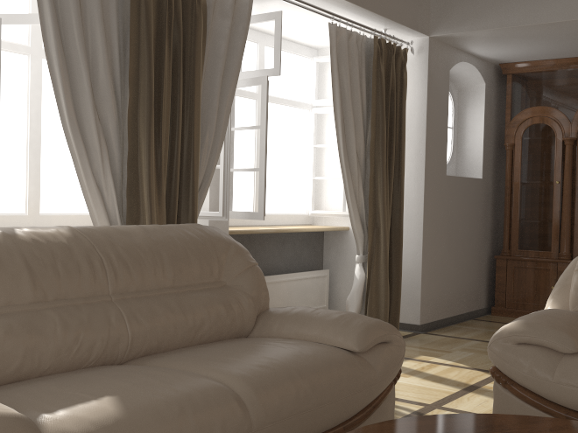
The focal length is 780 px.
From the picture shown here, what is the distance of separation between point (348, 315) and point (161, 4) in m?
1.81

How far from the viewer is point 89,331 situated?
8.02 ft

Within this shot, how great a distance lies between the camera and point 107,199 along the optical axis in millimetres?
3637

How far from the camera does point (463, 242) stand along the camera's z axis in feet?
22.3

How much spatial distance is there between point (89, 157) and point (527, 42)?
4.03 m

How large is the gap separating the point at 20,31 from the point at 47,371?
2558 mm

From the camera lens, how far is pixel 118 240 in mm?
2798

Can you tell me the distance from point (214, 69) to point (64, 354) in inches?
89.2

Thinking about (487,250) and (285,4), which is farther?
(487,250)

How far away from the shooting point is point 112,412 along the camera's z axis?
6.36ft

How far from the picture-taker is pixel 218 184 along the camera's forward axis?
486cm

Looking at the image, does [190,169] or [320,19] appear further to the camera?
[320,19]

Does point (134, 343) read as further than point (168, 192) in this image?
No

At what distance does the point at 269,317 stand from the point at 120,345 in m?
0.80

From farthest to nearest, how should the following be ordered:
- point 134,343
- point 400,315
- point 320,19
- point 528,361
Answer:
point 400,315, point 320,19, point 528,361, point 134,343

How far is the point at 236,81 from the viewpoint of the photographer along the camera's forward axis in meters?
4.37

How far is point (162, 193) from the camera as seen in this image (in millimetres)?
3762

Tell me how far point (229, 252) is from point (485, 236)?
448 cm

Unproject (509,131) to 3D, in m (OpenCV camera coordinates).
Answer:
(2.00, -0.77, 7.18)

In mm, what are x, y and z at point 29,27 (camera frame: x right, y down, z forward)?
(-1431, -1043, 4222)

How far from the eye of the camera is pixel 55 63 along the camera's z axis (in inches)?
132

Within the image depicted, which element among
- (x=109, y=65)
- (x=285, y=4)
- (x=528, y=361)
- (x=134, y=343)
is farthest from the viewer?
(x=285, y=4)

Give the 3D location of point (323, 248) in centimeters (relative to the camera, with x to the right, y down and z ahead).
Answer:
(29, 28, 661)
